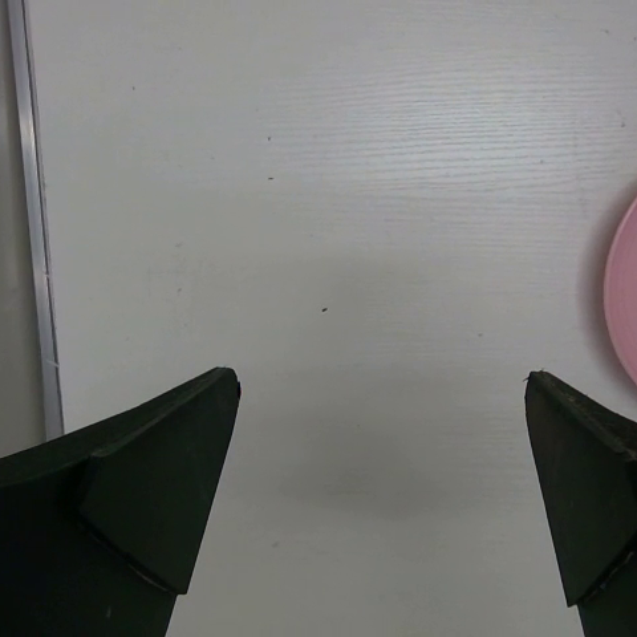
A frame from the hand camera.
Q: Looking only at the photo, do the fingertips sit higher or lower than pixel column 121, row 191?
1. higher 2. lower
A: 2
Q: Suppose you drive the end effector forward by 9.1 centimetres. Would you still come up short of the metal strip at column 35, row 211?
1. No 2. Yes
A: 2
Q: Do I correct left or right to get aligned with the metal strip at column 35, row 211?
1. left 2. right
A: 1
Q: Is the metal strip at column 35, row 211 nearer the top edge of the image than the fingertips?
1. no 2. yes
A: 2
